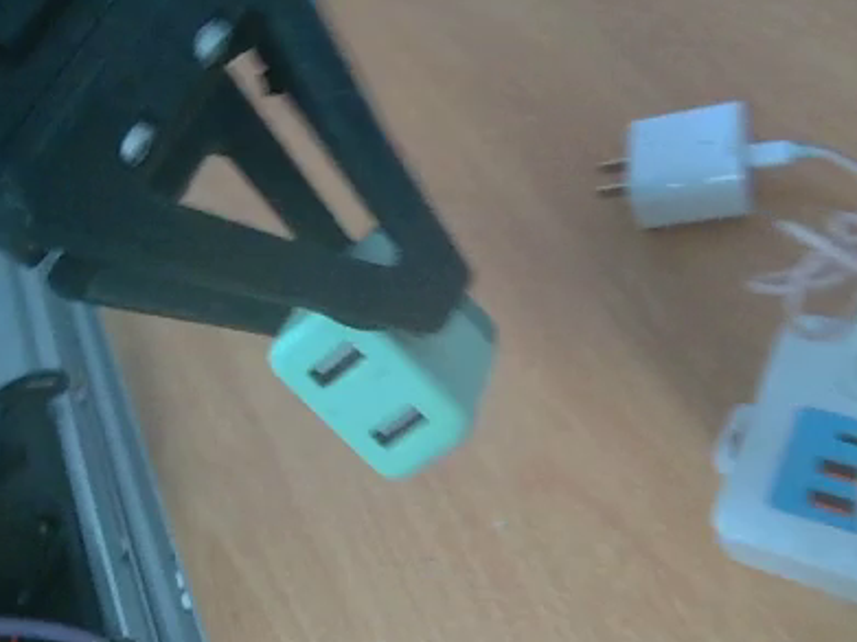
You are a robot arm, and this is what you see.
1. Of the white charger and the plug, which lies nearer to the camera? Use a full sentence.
In the comparison between the white charger and the plug, the closer to the camera is the plug.
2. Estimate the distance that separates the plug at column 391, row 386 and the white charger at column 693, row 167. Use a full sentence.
The straight-line distance between the plug and the white charger is 19.9 centimetres.
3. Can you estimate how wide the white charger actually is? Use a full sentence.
From the image, the width of the white charger is estimated at 4.9 centimetres.
